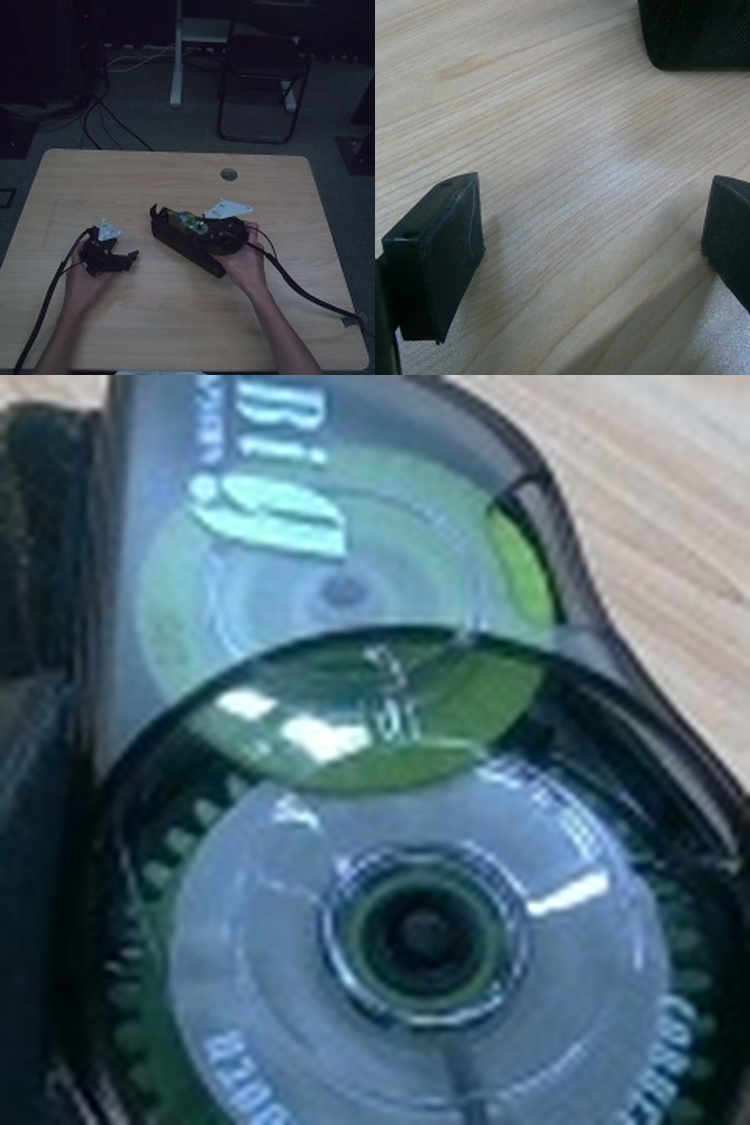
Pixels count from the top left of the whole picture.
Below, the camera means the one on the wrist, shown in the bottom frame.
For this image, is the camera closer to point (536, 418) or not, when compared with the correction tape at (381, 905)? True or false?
False.

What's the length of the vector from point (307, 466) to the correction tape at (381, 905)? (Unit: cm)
About 3.6 cm.

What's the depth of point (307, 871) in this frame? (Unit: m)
About 0.090 m.

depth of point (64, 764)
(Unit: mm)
About 94 mm.

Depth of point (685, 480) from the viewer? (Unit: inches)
About 11.6 in.

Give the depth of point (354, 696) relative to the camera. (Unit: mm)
About 92 mm.

